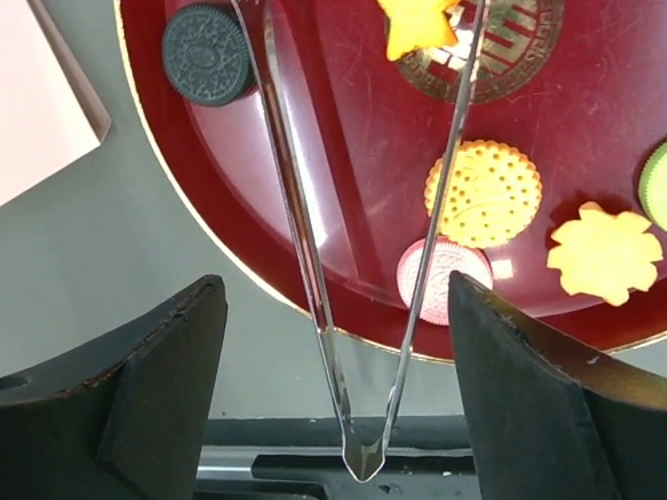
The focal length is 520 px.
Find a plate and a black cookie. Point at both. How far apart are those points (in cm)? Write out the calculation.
Plate: at (644, 46), depth ~ 19.8 cm
Black cookie: at (208, 54), depth ~ 23.3 cm
Difference across the image ~ 17.5 cm
Depth difference = 23.3 - 19.8 = 3.5 cm
Distance = sqrt(difference across the image**2 + depth difference**2) = sqrt(17.5**2 + 3.5**2) = 17.8 cm
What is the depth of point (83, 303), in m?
0.332
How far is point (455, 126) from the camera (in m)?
0.225
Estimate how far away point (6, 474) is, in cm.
5.6
